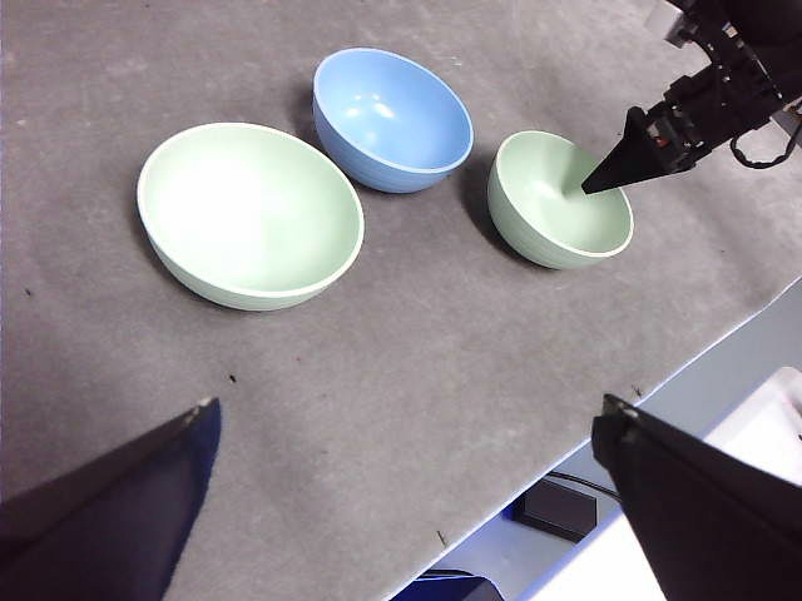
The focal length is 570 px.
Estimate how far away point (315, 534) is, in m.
0.320
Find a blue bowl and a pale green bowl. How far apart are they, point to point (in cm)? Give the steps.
Blue bowl: pixel (394, 125), depth ≈ 51.7 cm
Pale green bowl: pixel (252, 218), depth ≈ 40.6 cm
Gap in the image plane ≈ 14.0 cm
Depth gap = 51.7 - 40.6 = 11.1 cm
Distance = sqrt(gap in the image plane^2 + depth gap^2) = sqrt(14.0^2 + 11.1^2) = 17.9 cm
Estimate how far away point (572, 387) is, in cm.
44.9
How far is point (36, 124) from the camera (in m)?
0.391
